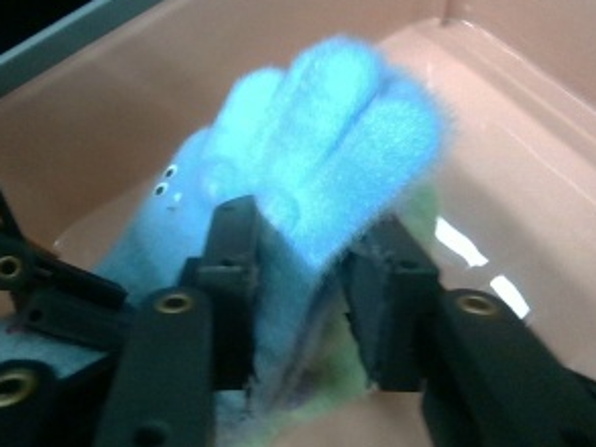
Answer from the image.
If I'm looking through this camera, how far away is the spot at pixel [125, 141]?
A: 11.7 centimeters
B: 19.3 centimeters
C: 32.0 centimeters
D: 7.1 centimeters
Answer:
B
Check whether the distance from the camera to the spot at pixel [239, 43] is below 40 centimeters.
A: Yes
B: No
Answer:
A
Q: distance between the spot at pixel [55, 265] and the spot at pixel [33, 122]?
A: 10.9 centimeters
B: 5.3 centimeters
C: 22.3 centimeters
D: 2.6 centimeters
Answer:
A
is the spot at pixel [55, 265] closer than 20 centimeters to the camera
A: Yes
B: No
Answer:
A
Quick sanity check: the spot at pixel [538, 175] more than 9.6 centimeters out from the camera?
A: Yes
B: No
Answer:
A
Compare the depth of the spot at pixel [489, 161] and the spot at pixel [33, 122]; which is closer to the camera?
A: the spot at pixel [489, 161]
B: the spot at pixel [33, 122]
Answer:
B
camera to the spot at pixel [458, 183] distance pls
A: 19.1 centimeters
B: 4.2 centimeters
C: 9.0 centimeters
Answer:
A
